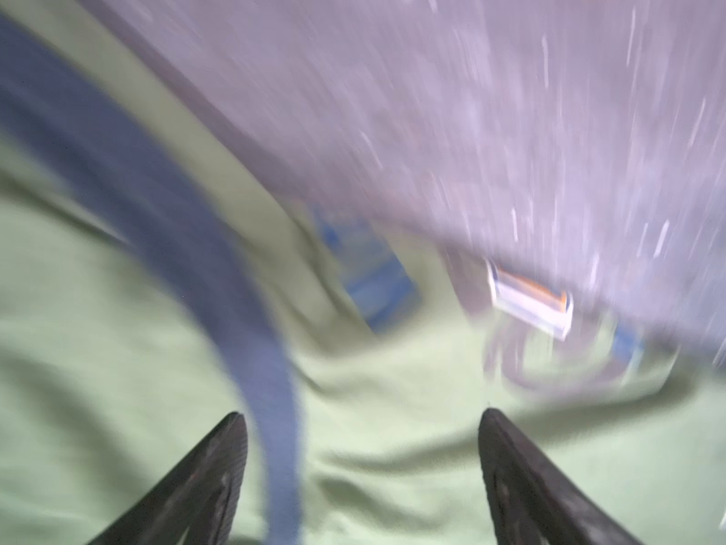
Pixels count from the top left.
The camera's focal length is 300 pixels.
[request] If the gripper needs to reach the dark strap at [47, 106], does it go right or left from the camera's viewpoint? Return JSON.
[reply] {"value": "left"}
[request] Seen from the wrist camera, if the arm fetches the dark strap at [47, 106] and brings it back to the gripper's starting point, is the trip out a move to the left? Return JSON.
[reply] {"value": "yes"}
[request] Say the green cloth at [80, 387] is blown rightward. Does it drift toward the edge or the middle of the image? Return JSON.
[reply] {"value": "the middle"}
